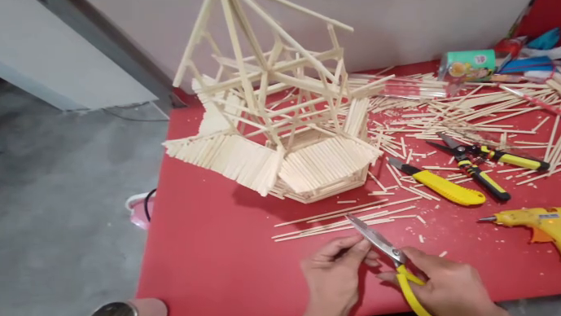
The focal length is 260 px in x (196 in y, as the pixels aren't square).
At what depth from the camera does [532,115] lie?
1.340 ft

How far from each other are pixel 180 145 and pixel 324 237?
0.24 meters

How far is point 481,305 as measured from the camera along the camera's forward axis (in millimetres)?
183

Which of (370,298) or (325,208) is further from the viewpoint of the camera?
(325,208)

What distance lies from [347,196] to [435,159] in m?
0.18

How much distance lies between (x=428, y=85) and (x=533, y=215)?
0.37 metres

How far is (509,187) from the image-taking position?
33.1 centimetres

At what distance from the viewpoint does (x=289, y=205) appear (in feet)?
1.46

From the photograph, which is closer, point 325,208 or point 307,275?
point 307,275

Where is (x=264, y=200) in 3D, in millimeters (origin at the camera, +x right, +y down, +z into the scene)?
(-26, 100, 471)

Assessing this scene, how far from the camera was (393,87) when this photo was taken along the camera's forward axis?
20.40 inches

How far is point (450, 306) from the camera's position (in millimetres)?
192

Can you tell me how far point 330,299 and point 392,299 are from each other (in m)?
0.12

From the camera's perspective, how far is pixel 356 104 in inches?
13.78

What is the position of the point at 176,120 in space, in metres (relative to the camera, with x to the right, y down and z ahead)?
(-0.207, -0.092, 0.686)

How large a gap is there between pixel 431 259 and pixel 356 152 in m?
0.18

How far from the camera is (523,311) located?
57.7 cm

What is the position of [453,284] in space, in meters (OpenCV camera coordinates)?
(0.173, 0.169, 0.198)

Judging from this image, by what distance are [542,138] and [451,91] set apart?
0.20 metres

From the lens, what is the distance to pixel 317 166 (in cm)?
30.2

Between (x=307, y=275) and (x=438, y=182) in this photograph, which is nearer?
(x=307, y=275)
